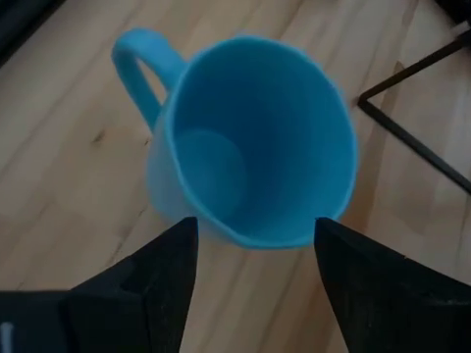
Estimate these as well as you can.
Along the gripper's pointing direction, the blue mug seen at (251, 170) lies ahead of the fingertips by 9.3 cm.
